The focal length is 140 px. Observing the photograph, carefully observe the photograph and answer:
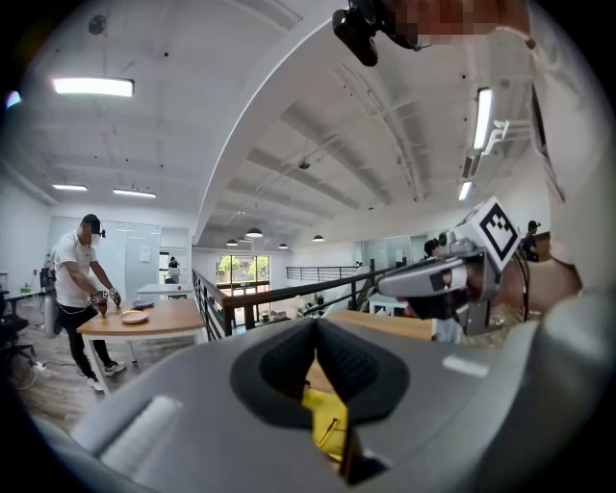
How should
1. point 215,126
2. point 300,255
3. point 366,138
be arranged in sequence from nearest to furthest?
point 215,126 → point 366,138 → point 300,255

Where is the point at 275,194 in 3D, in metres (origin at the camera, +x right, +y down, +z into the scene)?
(-1.351, -1.969, 5.151)

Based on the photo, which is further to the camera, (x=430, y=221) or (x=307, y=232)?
(x=307, y=232)

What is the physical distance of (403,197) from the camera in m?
5.434

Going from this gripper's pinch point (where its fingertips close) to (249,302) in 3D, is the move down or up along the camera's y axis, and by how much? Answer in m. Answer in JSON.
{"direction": "down", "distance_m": 0.321}

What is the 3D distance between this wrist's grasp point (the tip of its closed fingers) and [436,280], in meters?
0.128

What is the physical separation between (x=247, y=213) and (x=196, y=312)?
17.560 feet

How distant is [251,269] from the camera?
22.922 feet

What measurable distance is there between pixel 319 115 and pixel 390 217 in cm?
519.0

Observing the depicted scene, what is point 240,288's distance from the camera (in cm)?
668.3

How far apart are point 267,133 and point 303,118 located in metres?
0.859

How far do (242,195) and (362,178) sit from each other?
4.105m

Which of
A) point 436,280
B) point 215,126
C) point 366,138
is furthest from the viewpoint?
point 366,138

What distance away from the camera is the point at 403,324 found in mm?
891

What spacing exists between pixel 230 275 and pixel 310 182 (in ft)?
19.278

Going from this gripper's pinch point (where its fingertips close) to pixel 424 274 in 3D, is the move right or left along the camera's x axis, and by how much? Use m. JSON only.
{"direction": "right", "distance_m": 0.113}

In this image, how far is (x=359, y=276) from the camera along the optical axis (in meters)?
2.101

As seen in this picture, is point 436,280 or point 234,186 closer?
point 436,280

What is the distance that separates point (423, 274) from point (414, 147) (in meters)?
3.897

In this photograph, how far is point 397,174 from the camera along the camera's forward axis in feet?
12.533

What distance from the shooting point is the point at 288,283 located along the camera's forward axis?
7.508 metres

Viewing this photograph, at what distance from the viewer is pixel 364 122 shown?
2.136 metres

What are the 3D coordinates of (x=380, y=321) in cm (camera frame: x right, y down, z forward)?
(53.7, 58.4, 100.9)

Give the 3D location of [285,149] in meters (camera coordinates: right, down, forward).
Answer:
(-0.632, -2.301, 3.043)

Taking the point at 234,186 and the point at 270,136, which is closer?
the point at 270,136

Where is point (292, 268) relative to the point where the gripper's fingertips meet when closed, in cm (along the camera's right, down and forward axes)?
(-107.1, 108.6, 753.8)

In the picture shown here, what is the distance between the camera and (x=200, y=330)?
0.867m
